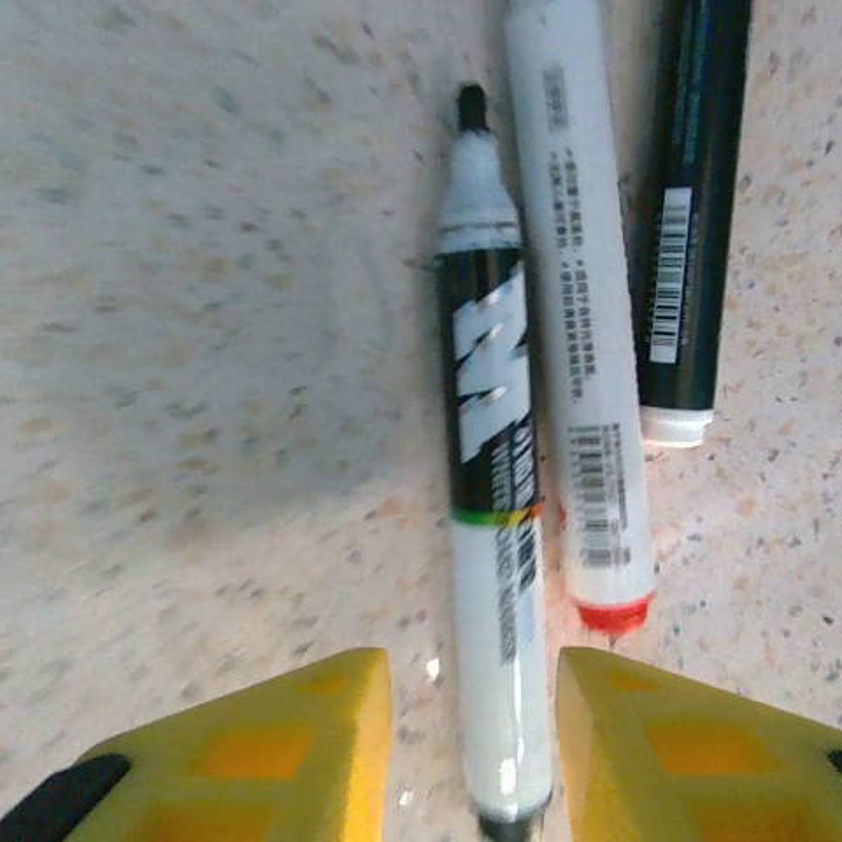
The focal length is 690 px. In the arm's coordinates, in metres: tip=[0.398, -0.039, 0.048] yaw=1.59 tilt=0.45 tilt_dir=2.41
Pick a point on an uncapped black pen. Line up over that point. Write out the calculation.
Uncapped black pen: at (488, 509)
Going straight down, the gripper lands at: (412, 591)
Offset right in the picture ≈ 0.009 m
Offset up in the picture ≈ 0.019 m
Picture right, in the arm's axes = (cos(yaw), sin(yaw)) = (cos(1.59), sin(1.59)) = (-0.019, 1.000)
Picture up, in the arm's axes = (-sin(yaw), cos(yaw)) = (-1.000, -0.019)
Move = offset right * picture right + offset up * picture up = 0.009 * (-0.019, 1.000) + 0.019 * (-1.000, -0.019) = (-0.019, 0.009) m
Goal = tip + move = (0.398, -0.039) + (-0.019, 0.009) = (0.379, -0.030) m
Length of the move = sqrt((-0.019)^2 + 0.009^2) = 0.021 m
Lined up already (within 0.02 m)? 0.021 >= 0.02, so no
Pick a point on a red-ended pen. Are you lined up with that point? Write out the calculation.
Red-ended pen: at (576, 316)
Going straight down, the gripper lands at: (412, 591)
Offset right in the picture ≈ 0.024 m
Offset up in the picture ≈ 0.050 m
Picture right, in the arm's axes = (cos(yaw), sin(yaw)) = (cos(1.59), sin(1.59)) = (-0.019, 1.000)
Picture up, in the arm's axes = (-sin(yaw), cos(yaw)) = (-1.000, -0.019)
Move = offset right * picture right + offset up * picture up = 0.024 * (-0.019, 1.000) + 0.050 * (-1.000, -0.019) = (-0.050, 0.023) m
Goal = tip + move = (0.398, -0.039) + (-0.050, 0.023) = (0.348, -0.016) m
Length of the move = sqrt((-0.050)^2 + 0.023^2) = 0.055 m
Lined up (within 0.02 m)? 0.055 >= 0.02, so no
